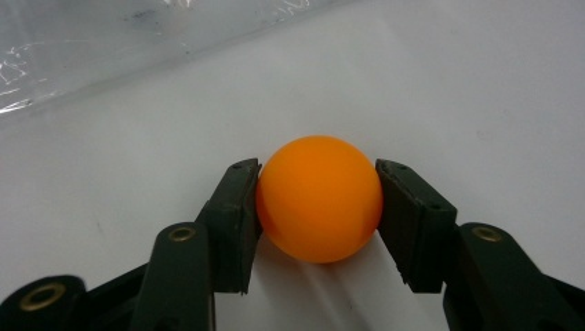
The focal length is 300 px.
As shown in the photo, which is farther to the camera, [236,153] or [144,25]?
[144,25]

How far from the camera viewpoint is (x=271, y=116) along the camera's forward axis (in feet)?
0.420

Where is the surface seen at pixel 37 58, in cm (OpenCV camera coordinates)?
(-11.1, -4.7, 13.0)

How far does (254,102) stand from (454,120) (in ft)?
0.298

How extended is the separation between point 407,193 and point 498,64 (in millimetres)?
126

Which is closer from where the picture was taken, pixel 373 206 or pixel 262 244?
pixel 373 206

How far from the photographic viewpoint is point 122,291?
62 millimetres

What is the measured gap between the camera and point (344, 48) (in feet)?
0.485

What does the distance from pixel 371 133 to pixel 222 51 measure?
0.078 m

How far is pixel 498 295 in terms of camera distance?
0.050m

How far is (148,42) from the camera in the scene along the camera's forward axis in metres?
0.139

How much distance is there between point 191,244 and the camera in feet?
0.203

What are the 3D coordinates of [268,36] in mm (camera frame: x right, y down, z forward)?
(-11, -64, 147)

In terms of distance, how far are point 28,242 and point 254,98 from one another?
9.6 cm

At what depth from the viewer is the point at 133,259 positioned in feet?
0.330

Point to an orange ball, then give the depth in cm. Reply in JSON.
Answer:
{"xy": [318, 207], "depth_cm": 6.9}

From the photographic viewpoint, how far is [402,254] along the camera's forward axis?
7.6 centimetres

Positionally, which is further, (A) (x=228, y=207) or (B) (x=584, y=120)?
(B) (x=584, y=120)
